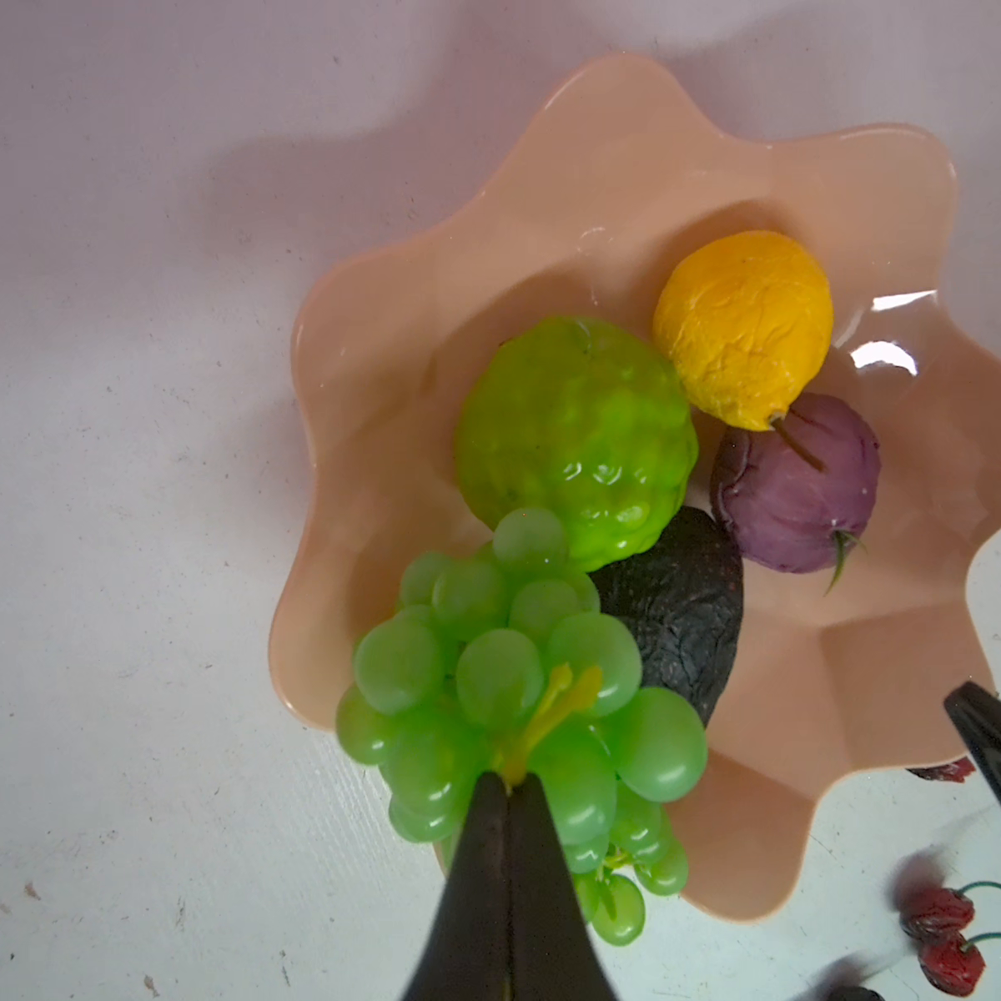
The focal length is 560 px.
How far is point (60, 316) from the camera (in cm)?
19.7
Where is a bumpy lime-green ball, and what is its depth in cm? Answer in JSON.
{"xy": [574, 440], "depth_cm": 15.2}
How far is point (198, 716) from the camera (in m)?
0.23
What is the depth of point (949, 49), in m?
0.22
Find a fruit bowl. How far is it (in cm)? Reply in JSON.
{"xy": [624, 182], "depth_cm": 17.0}
